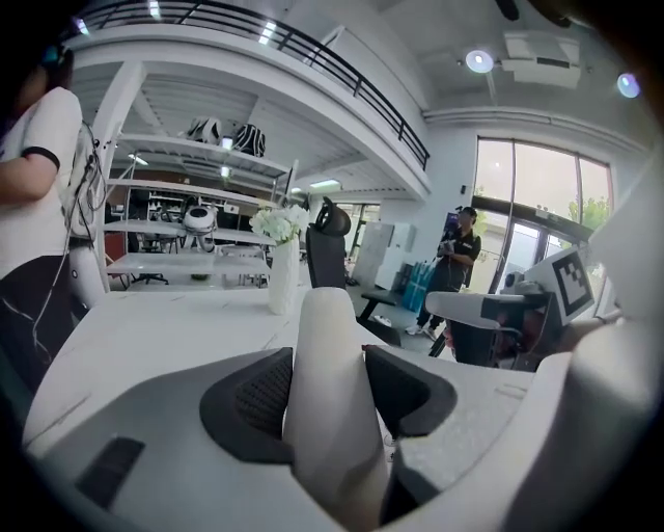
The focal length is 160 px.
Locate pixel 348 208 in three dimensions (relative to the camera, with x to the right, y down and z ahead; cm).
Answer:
(61.0, -201.2, 509.8)

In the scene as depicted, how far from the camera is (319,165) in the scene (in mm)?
3393

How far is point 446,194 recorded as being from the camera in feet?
9.468

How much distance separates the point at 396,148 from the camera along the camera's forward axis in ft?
6.788

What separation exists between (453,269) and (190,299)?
2.172m

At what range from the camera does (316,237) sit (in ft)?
2.157

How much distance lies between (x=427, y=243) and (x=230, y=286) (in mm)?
4027

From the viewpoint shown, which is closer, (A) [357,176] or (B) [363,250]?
(A) [357,176]

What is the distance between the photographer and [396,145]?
2.057 m

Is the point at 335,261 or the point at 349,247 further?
the point at 349,247

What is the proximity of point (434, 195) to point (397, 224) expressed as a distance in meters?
1.125

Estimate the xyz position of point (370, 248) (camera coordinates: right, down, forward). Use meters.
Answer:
(1.076, -0.496, 4.037)

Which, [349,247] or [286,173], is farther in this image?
[349,247]

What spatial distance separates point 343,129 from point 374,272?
10.365ft

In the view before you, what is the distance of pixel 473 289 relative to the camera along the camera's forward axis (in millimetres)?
2448

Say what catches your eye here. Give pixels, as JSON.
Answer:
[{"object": "pale handset", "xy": [324, 417]}]

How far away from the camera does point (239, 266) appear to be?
1.756 meters

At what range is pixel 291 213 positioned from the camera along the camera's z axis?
31.3cm
